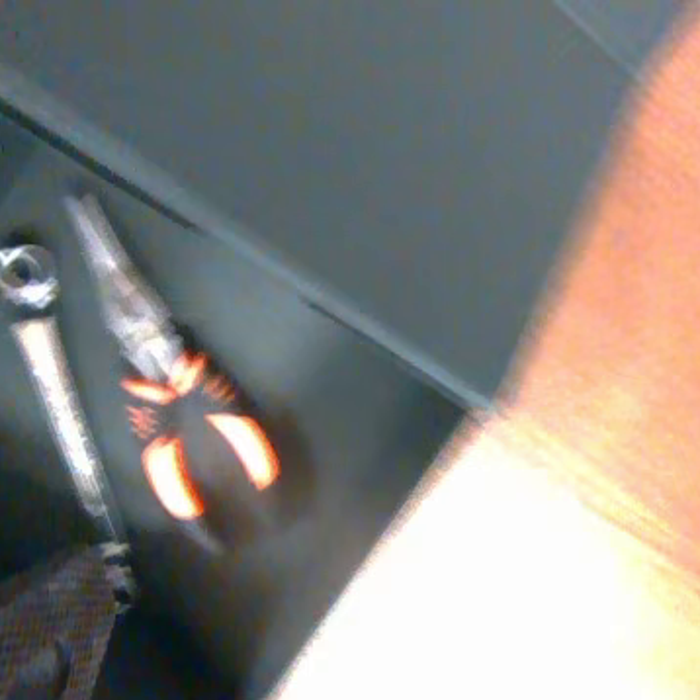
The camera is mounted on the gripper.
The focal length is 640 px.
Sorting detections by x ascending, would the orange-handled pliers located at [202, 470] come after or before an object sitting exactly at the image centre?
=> before
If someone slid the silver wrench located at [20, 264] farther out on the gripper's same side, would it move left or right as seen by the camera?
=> left
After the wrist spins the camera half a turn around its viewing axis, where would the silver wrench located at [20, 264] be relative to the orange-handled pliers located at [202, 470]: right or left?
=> right
